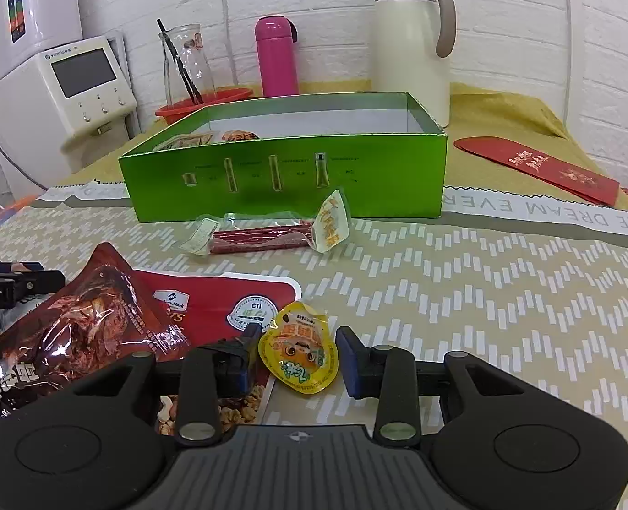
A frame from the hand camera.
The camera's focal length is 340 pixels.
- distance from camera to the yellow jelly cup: 129 millimeters
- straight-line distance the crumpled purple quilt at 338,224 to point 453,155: No crumpled purple quilt in view
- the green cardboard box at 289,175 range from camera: 257 millimeters
